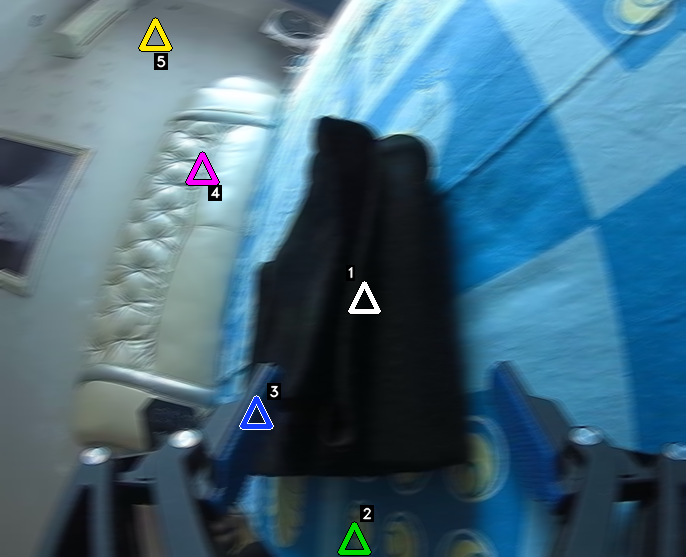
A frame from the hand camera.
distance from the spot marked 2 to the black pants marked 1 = 14.9 cm.
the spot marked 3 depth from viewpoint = 9.6 cm.
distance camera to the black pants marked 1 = 13.9 cm.
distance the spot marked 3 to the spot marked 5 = 293.2 cm.
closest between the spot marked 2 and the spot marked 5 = The spot marked 2.
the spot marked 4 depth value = 137.9 cm.
